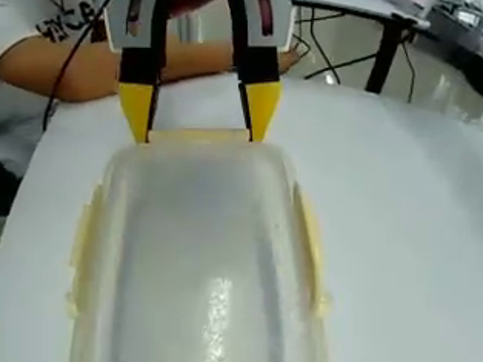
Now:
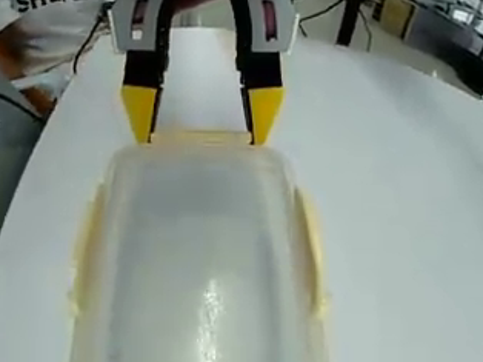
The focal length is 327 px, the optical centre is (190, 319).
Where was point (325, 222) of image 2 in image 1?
out of view
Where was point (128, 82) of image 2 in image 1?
on the gripper
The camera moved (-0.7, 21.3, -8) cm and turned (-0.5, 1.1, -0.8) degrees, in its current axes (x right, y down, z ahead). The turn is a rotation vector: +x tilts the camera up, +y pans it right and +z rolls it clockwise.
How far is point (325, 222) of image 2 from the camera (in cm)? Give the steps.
Match in image 1: out of view, so can't triangulate
Depth ≈ 24.6 cm
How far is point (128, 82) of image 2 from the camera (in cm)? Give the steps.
Match in image 1: it moves with the camera, so can't triangulate
Depth ≈ 14.8 cm
